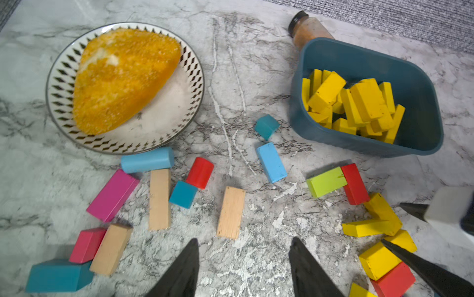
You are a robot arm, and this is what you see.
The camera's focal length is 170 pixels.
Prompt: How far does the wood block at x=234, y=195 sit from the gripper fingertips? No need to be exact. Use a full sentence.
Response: Measured at the fingertips, my distance to the wood block at x=234, y=195 is 128 millimeters.

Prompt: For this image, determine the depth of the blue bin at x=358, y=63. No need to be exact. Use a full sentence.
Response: Relative to the camera, the blue bin at x=358, y=63 sits at a depth of 299 millimeters.

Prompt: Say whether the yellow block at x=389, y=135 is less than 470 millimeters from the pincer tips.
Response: Yes

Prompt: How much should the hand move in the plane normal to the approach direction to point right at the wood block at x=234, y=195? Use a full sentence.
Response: The alignment correction needed for the wood block at x=234, y=195 in gripper coordinates is 10 millimeters to the left and 62 millimeters down.

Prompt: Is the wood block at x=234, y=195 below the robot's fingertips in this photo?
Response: No.

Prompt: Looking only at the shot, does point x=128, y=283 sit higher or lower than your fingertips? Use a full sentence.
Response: Point x=128, y=283 is lower in the shot.

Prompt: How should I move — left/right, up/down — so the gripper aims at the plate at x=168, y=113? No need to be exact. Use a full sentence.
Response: The horizontal and vertical correction to target the plate at x=168, y=113 is 115 millimeters to the left and 19 millimeters up.

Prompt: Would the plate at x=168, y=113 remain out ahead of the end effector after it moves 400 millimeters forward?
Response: No

